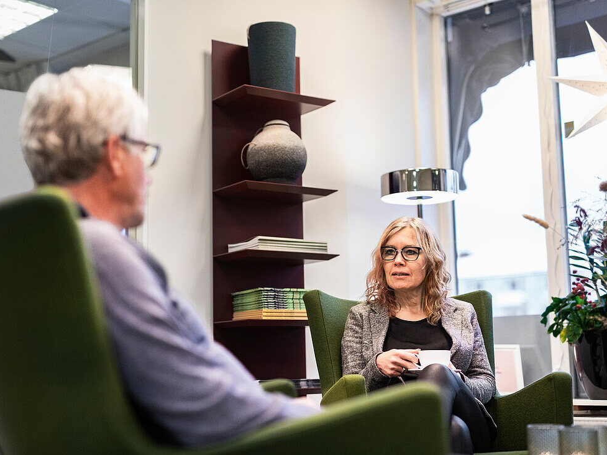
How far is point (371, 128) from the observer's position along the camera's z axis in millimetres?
4495

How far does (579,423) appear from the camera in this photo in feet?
10.8

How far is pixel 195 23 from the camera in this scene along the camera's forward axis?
146 inches

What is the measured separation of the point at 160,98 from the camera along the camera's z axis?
3531 mm

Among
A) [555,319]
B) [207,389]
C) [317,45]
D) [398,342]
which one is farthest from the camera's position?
[317,45]

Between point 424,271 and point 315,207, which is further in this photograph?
point 315,207

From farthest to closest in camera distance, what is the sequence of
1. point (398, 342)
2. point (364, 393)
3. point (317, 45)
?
point (317, 45)
point (398, 342)
point (364, 393)

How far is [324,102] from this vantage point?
3.84 m

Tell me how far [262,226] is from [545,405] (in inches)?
70.7

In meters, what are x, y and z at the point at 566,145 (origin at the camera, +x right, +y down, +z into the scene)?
(1.58, -0.49, 4.31)

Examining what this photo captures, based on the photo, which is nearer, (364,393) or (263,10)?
(364,393)

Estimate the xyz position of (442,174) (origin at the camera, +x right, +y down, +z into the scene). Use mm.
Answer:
(758, -292, 3926)

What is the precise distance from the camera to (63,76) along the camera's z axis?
3.86ft

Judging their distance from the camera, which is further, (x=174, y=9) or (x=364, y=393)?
(x=174, y=9)

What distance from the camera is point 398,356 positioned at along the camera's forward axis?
257 centimetres

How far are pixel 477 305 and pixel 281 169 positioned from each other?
1.16 m

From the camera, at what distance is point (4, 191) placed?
9.97ft

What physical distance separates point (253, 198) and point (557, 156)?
1.89 m

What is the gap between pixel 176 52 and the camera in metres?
3.62

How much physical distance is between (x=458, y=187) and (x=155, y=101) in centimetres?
175

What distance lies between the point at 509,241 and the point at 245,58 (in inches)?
78.1

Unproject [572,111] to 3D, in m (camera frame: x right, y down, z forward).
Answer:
(1.61, -0.69, 4.29)

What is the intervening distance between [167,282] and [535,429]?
1073 mm
